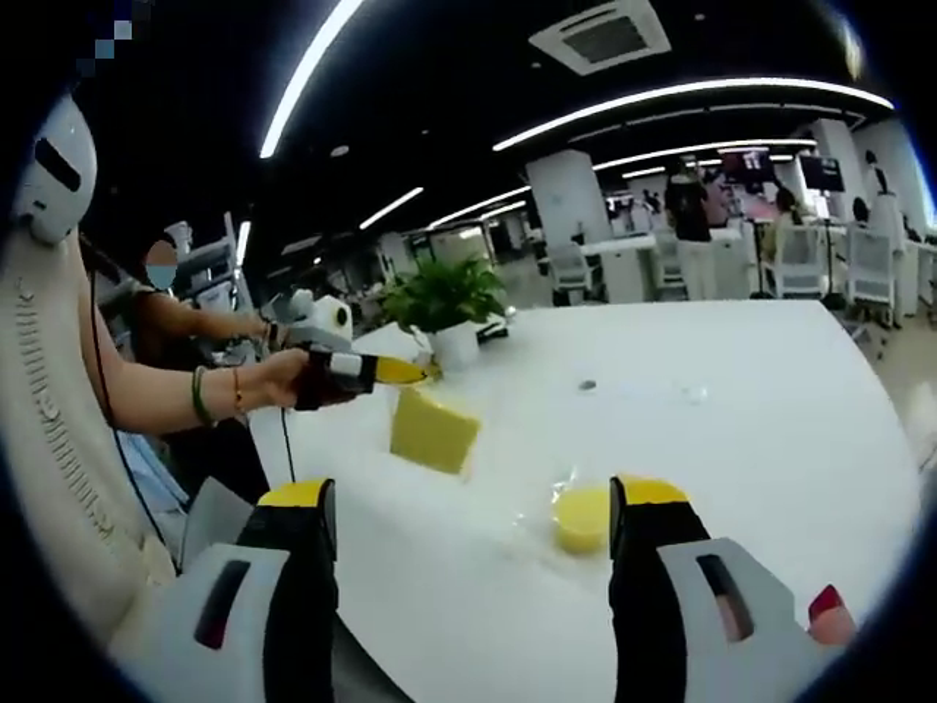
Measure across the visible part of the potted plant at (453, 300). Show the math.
Physical size ~ 27.6 cm
Opposite edges: (425, 332), (486, 265)
Size in pixels = sqrt((486 - 425)**2 + (332 - 265)**2) = 91 px
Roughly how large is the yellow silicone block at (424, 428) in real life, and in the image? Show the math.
Physical size ~ 8.3 cm
Opposite edges: (395, 416), (469, 448)
Size in pixels = sqrt((469 - 395)**2 + (448 - 416)**2) = 81 px
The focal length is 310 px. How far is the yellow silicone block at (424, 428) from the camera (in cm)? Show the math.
Distance = focal length * physical size / size in pixels = 310 * 8.3 / 81 = 31.8 cm
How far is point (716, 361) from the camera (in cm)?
50.6
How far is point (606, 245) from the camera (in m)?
3.114
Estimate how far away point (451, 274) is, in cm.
86.7
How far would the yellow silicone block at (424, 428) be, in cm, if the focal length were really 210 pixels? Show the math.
Distance = focal length * physical size / size in pixels = 210 * 8.3 / 81 = 21.5 cm
